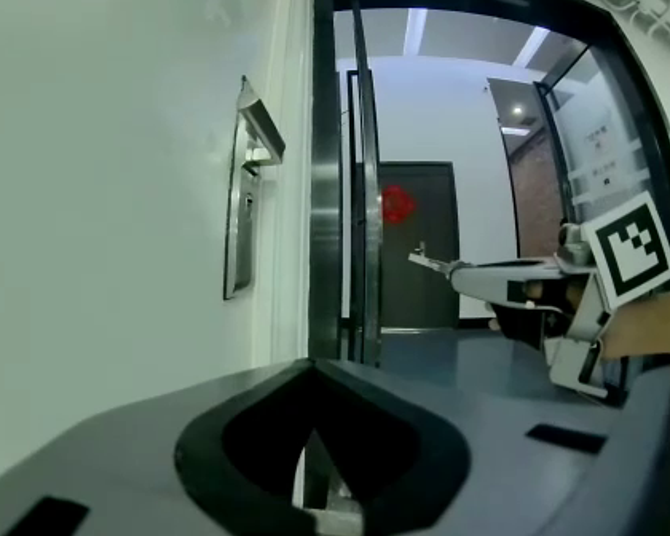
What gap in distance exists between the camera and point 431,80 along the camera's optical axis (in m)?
3.36

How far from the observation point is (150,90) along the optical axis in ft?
0.45

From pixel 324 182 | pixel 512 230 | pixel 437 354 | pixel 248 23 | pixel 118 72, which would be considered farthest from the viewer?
pixel 512 230

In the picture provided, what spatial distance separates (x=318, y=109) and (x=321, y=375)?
0.81m

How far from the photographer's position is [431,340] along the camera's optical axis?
2.89 m

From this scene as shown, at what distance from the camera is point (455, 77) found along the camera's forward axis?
334.4 centimetres

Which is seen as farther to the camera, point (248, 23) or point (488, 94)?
point (488, 94)

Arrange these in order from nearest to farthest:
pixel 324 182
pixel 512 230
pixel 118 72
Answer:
pixel 118 72, pixel 324 182, pixel 512 230

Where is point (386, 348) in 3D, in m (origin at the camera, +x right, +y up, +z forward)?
(0.592, -0.918, 2.710)

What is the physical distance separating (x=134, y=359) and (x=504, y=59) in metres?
6.03

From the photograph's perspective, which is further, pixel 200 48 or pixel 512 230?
pixel 512 230

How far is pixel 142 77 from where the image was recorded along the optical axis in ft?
0.41

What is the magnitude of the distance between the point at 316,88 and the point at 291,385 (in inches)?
34.76

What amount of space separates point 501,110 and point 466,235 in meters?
2.50

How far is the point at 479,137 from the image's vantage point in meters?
3.34

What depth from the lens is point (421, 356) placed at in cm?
242.2

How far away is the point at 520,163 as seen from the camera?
3.35 meters

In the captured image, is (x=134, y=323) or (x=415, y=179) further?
(x=415, y=179)

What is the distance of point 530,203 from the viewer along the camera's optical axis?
333.9 cm

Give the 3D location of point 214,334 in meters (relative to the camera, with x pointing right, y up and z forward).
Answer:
(-0.144, -0.084, 0.271)

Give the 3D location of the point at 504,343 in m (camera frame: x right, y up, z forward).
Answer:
(1.999, -0.926, 2.561)

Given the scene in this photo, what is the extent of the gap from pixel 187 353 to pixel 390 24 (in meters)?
5.06

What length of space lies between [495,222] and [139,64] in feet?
13.63
